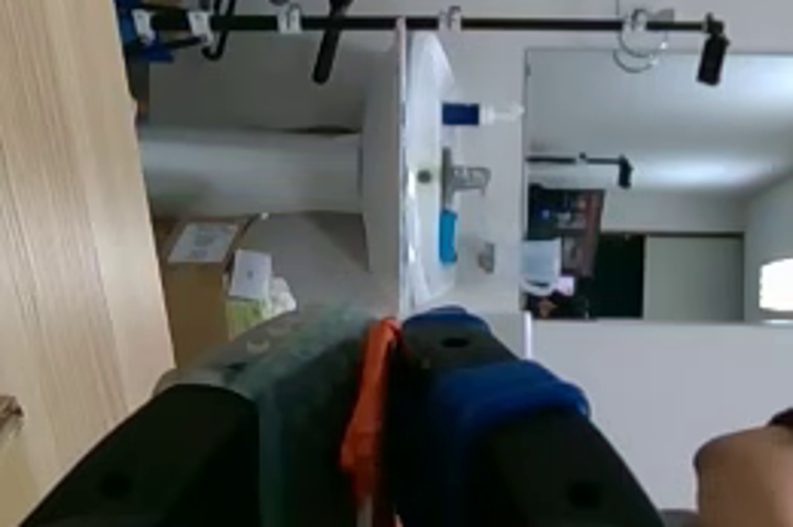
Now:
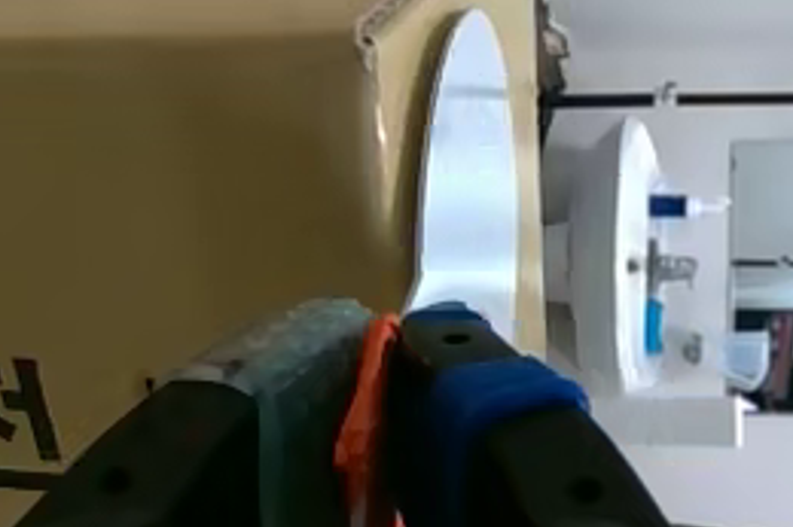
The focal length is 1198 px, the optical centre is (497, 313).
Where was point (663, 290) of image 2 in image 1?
[456, 200]
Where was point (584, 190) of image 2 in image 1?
[377, 99]
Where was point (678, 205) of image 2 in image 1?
[471, 114]
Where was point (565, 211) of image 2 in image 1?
[358, 122]
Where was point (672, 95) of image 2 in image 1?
[456, 20]
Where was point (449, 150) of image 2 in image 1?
out of view
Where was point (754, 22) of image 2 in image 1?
out of view
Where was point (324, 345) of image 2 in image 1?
on the gripper
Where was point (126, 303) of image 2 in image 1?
out of view
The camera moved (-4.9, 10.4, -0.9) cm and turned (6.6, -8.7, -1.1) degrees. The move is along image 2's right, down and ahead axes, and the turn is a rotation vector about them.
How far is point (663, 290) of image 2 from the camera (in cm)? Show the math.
Same point in image 1: (456, 200)
Lens distortion: small
Corrected for the turn = (456, 200) rotated by (-6.6, 8.7, 1.1) degrees = (639, 339)
Shift in y = 339 - 290 = 49 px
Pixels from centre = 339 - 313 = 26 px
Depth = (focal length * move down - pixels from centre * move ahead) / shift = (1198 * 10.4 - 26 * (-0.9)) / 49 = (12459.2 - (-23.4)) / 49 = 12482.6 / 49 = 254.7 cm
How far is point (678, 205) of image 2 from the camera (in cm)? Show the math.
Same point in image 1: (471, 114)
Lens distortion: small
Corrected for the turn = (471, 114) rotated by (-6.6, 8.7, 1.1) degrees = (656, 254)
Shift in y = 254 - 205 = 49 px
Pixels from centre = 254 - 313 = -59 px
Depth = (focal length * move down - pixels from centre * move ahead) / shift = (1198 * 10.4 - (-59) * (-0.9)) / 49 = (12459.2 - 53.1) / 49 = 12406.1 / 49 = 253.2 cm
